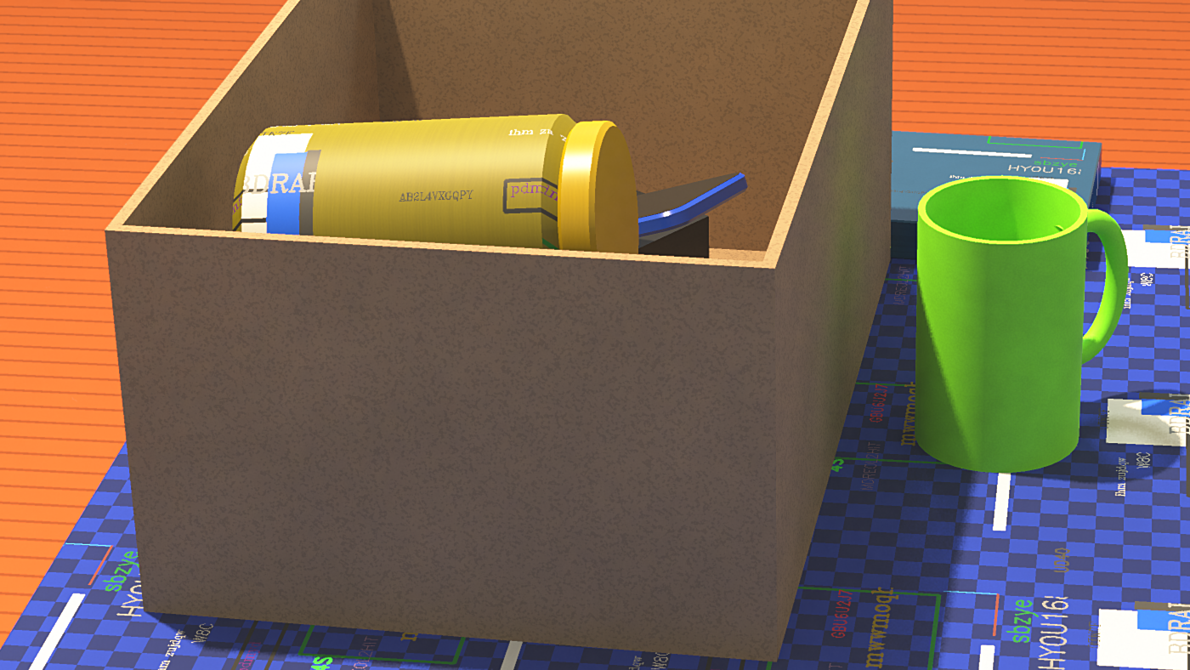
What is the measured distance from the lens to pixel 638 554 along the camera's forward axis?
1.290 meters

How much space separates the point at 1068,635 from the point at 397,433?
27.7 cm

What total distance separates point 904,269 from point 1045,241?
23.7cm

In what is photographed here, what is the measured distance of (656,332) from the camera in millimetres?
1246

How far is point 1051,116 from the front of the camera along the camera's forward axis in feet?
11.819

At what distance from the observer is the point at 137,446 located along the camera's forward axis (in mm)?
1314

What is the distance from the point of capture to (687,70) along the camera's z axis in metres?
1.604

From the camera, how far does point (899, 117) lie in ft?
11.852

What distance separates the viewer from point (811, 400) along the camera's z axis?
135.6cm

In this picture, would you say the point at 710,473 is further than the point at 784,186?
No

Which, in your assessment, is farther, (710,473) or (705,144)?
(705,144)

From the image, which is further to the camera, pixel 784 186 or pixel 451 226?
pixel 784 186

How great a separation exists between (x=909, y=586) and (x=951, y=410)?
0.109m

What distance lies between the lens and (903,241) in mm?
1628

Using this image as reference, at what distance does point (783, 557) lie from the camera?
129.8cm

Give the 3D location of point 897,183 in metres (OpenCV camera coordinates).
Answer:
(0.152, -0.076, 1.665)

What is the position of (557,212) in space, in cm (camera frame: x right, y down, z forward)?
(-1.5, -4.7, 128.0)

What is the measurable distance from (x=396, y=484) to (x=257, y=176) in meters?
0.134

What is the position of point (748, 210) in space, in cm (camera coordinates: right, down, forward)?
(7.5, -6.1, 163.0)

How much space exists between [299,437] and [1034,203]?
356 millimetres

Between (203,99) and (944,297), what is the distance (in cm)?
239.6
